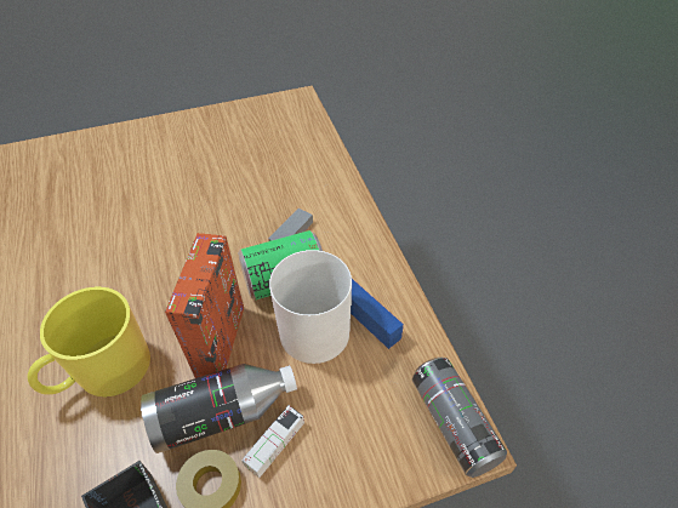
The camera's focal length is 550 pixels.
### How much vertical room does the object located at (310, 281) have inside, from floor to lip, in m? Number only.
0.113

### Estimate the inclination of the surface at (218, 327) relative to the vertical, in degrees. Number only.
0

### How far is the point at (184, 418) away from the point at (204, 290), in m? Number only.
0.144

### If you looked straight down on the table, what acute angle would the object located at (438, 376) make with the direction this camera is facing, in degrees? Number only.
23

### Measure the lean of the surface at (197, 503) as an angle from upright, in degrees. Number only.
89

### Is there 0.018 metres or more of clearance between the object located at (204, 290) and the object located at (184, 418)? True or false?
false

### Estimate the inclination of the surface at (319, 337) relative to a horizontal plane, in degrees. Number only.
89

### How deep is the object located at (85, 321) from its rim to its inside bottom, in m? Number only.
0.098

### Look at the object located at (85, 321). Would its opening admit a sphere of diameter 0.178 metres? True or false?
false

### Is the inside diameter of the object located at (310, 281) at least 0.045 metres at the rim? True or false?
true

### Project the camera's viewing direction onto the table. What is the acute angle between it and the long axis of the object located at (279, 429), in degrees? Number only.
37

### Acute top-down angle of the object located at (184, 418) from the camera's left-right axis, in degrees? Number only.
20

